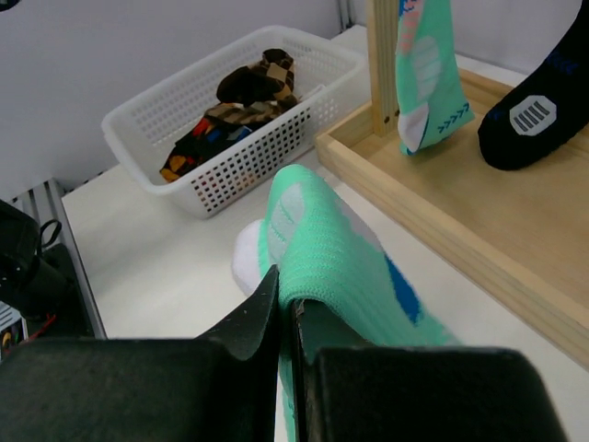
> The soft mint-green sock located at <354, 267> or pixel <197, 328>: which one is nearer the camera?
soft mint-green sock located at <354, 267>
> Looking at this photo, would you say pixel <5, 294> is nearer to the camera than pixel <282, 158>? True or false?
true
> Does pixel <64, 124> or pixel <417, 176> sit farther from the camera?
pixel <64, 124>
> Tell me the distance from the viewpoint to pixel <546, 23>. Measure in m. Just the number.
0.521
> distance camera pixel <84, 323>
Measure in m. Just the number.
0.433
